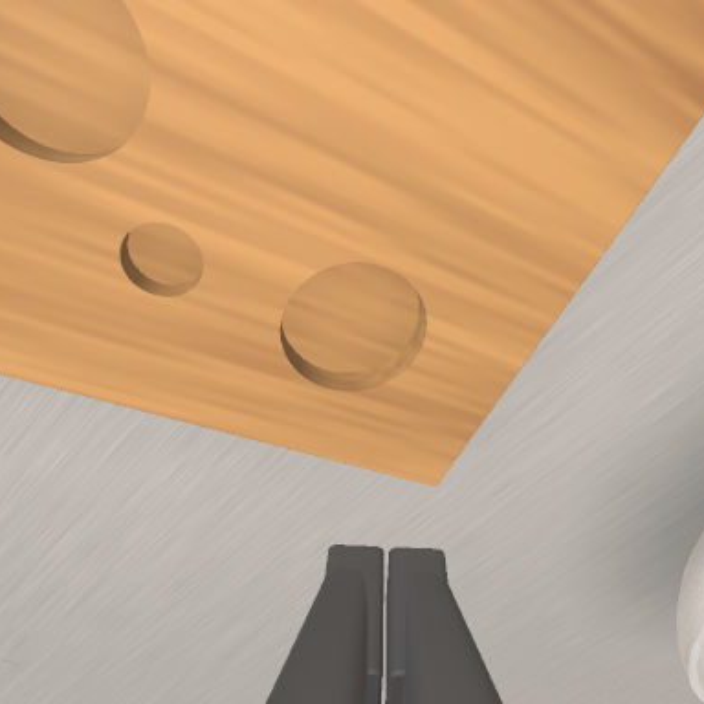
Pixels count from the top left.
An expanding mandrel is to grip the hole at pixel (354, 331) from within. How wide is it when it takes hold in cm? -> 3 cm
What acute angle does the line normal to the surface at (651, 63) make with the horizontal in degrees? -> 90°
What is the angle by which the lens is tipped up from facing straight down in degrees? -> 32°
